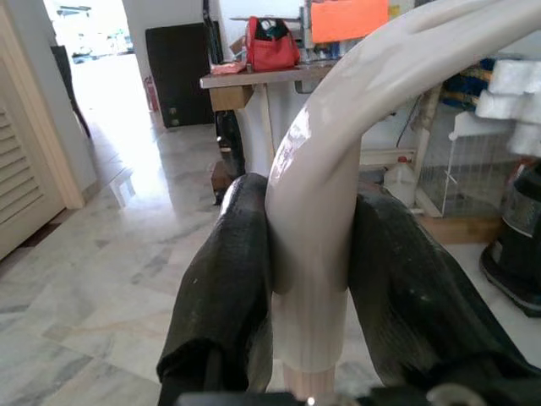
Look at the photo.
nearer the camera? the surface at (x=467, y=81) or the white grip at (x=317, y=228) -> white grip at (x=317, y=228)
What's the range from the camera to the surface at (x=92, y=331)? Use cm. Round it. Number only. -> 110
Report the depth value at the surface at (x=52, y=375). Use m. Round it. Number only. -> 0.98
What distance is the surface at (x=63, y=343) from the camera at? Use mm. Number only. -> 1070
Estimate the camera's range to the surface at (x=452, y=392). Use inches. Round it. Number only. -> 3
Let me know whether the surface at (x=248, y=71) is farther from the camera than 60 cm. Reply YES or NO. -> YES
